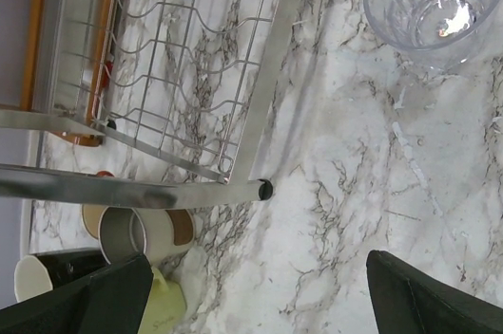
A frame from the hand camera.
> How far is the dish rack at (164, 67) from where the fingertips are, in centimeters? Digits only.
39
